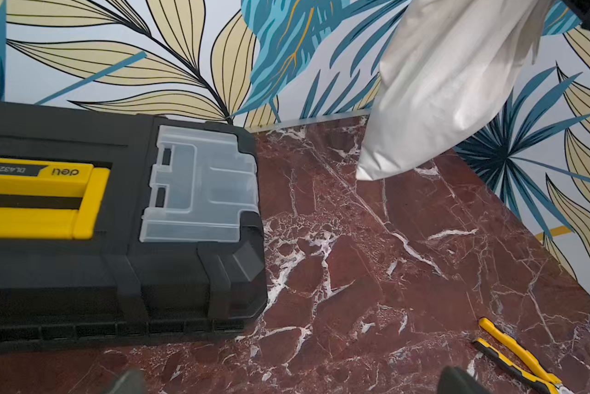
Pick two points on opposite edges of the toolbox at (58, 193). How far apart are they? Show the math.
Actual size ≈ 21.0 cm
Edge pixels: (58, 108), (58, 347)
Size in the image = 347 - 108 = 239 px
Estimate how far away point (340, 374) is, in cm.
40.0
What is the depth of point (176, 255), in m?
0.250
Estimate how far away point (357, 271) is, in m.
0.495
